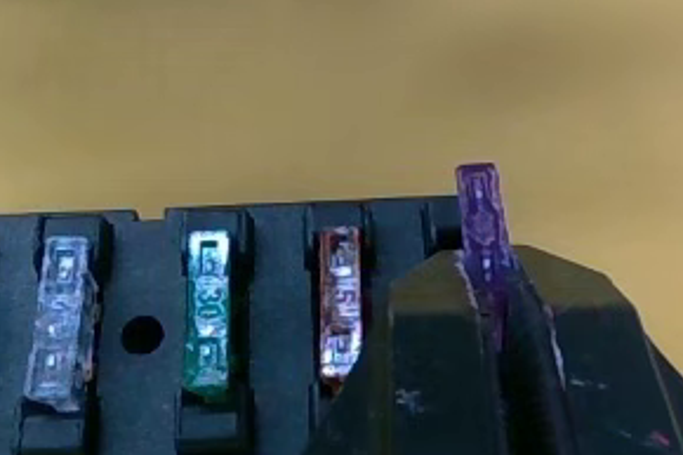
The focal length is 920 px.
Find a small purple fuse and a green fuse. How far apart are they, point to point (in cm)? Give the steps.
Small purple fuse: pixel (486, 236), depth ≈ 9.8 cm
Green fuse: pixel (208, 248), depth ≈ 11.5 cm
Offset in the image plane ≈ 3.3 cm
Depth offset = 11.5 - 9.8 = 1.7 cm
Distance = sqrt(offset in the image plane^2 + depth offset^2) = sqrt(3.3^2 + 1.7^2) = 3.7 cm
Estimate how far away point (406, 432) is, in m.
0.065
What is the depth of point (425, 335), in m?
0.074
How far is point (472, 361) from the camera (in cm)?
7.2
